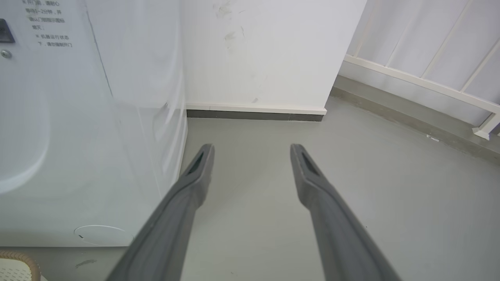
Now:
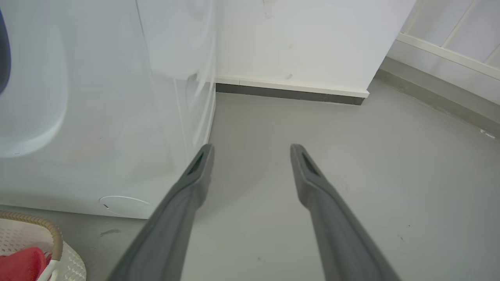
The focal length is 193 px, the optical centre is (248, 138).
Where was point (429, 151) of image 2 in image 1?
[382, 157]
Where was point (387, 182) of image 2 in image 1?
[346, 188]
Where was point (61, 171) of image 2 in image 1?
[38, 205]
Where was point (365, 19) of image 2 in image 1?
[314, 49]
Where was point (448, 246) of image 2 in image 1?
[402, 241]
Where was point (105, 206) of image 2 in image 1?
[81, 236]
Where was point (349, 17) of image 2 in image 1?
[300, 48]
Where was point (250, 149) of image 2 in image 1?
[222, 170]
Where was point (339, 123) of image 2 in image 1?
[303, 138]
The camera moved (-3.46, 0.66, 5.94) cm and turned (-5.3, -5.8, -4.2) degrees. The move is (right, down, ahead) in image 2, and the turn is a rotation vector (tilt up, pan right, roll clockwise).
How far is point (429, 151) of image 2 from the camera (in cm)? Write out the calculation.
Match in image 1: (382, 157)
Lens distortion: too large to triangulate
Estimated depth ≈ 73.2 cm
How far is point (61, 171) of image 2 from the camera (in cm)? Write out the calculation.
Match in image 1: (38, 205)
Lens distortion: too large to triangulate
Estimated depth ≈ 29.4 cm
